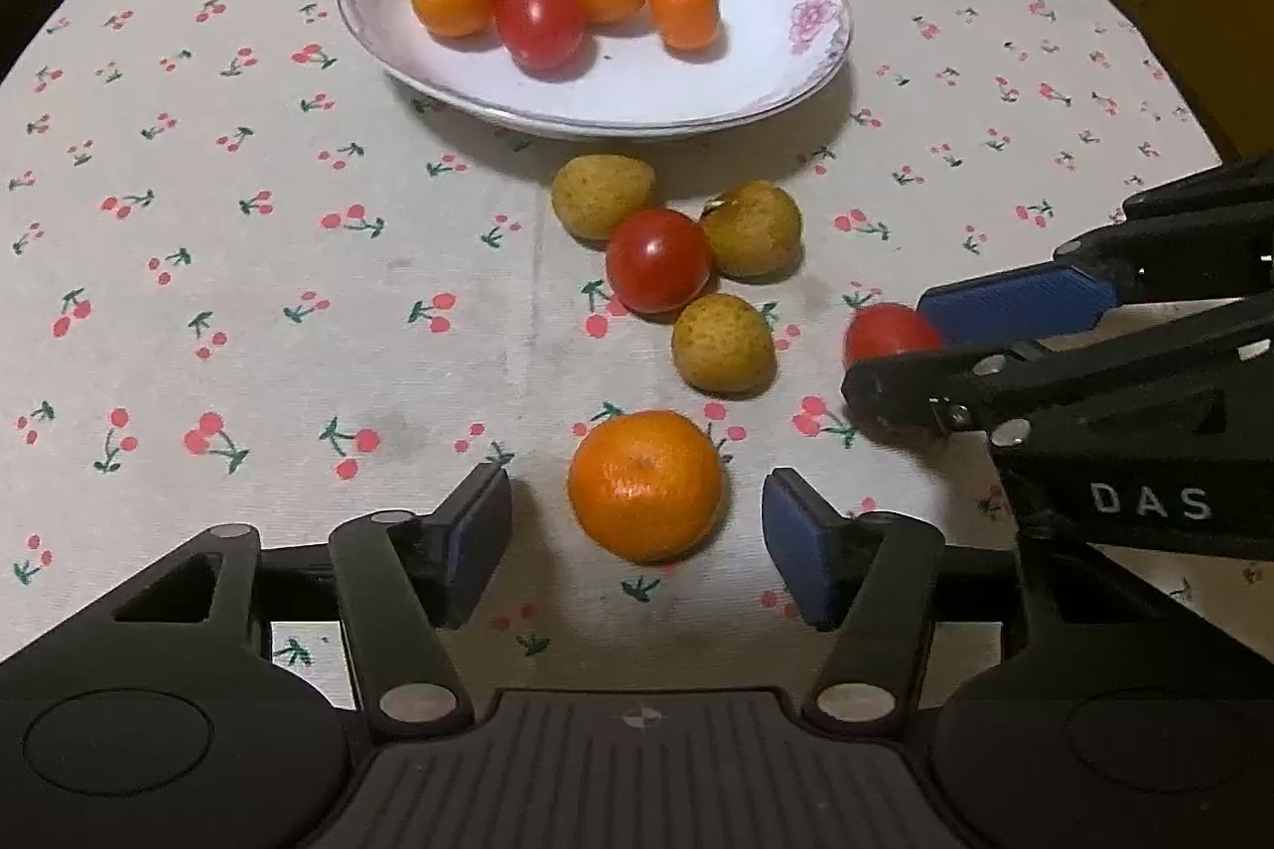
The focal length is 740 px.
Operator: distance from the white floral plate @ (778, 49) to the tomato @ (656, 255)? No need to be exact. Say it as you would aloud.
Robot: One hundred twenty millimetres
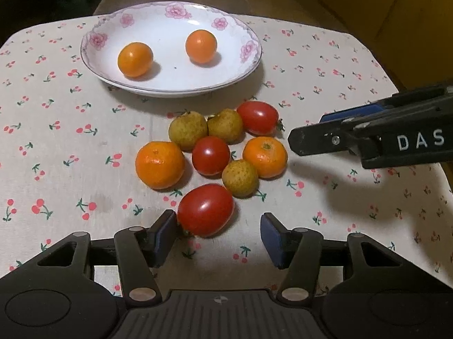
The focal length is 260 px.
Operator: distance from the cherry-print cloth @ (43, 143) to the red tomato @ (204, 210)? No need to be exact. Say it as you would aloud.
Robot: One hundred fifty millimetres
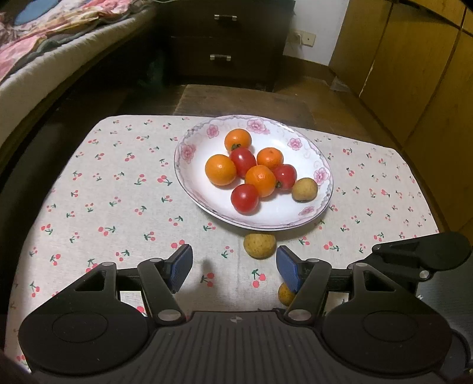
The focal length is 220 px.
Operator: distance from the orange @ (220, 169) to the flowered plate @ (278, 212)? No need to be exact. Say it as you would aloud.
Robot: Seventy-seven millimetres
